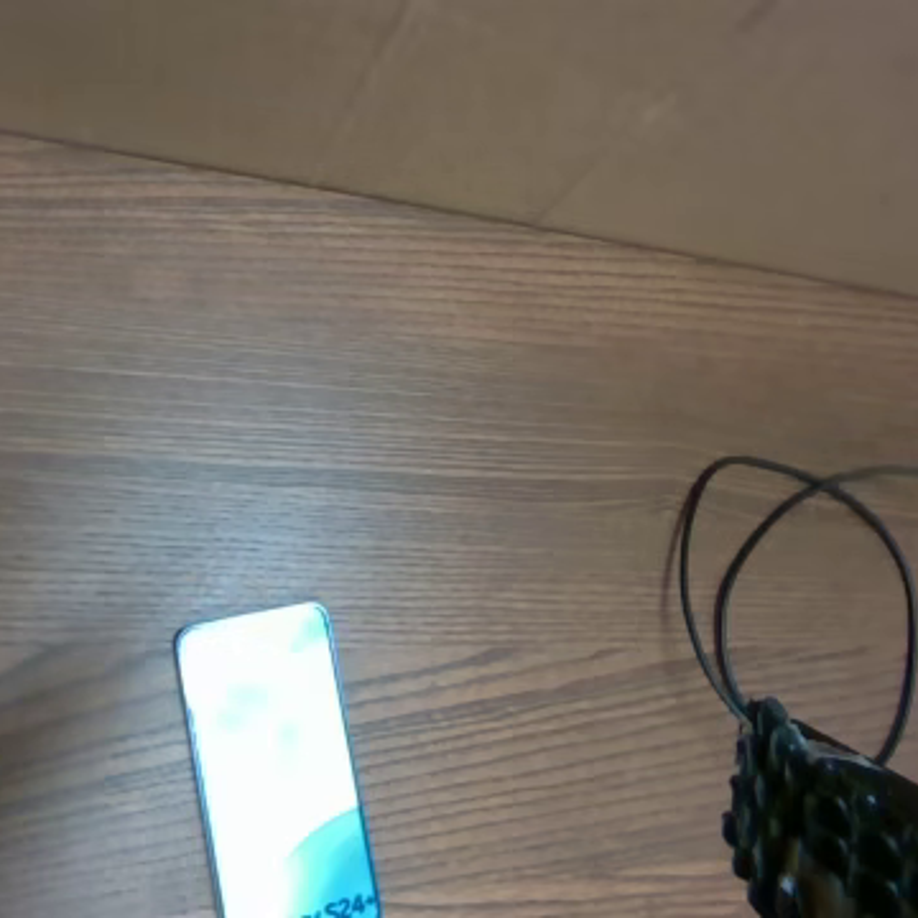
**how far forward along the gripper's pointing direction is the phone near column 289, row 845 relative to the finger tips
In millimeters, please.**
Approx. 198 millimetres.

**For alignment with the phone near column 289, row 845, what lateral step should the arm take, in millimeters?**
Left by 29 millimetres.

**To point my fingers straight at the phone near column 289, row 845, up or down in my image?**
Down.

